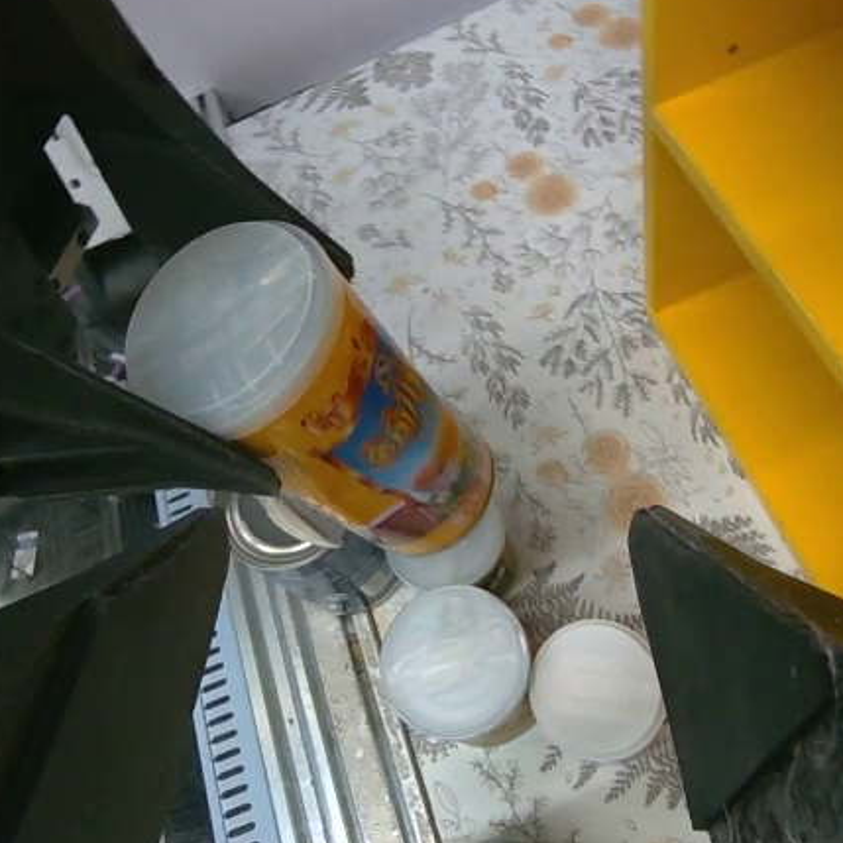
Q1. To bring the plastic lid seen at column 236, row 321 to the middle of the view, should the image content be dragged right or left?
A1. right

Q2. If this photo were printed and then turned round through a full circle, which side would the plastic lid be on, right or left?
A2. left

